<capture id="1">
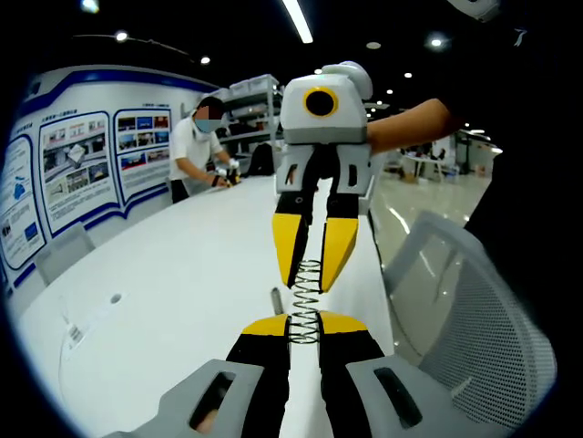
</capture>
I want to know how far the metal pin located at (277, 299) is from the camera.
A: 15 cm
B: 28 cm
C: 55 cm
B
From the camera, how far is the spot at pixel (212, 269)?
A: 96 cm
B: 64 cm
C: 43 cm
C
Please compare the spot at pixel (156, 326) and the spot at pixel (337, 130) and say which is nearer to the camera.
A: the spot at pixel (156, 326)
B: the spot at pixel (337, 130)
B
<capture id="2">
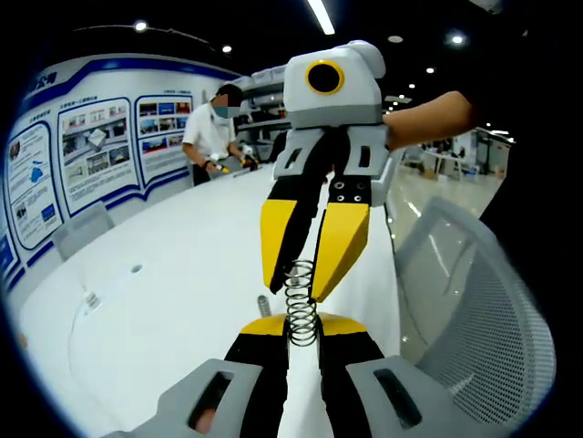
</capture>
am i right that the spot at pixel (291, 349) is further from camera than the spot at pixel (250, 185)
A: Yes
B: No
B
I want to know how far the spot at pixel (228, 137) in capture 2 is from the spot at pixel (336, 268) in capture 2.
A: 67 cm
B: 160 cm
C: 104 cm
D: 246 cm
B
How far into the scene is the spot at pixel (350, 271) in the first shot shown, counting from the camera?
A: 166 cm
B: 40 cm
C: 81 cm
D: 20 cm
B
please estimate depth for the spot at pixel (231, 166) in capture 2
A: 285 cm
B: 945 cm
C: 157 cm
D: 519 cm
C
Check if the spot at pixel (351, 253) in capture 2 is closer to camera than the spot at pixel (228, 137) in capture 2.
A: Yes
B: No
A
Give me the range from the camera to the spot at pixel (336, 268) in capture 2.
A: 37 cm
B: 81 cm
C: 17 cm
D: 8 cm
D
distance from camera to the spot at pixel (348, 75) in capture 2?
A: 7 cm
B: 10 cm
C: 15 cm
B
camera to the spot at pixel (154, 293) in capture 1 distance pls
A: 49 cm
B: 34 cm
B
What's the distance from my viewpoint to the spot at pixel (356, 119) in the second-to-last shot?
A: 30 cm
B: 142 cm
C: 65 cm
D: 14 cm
D
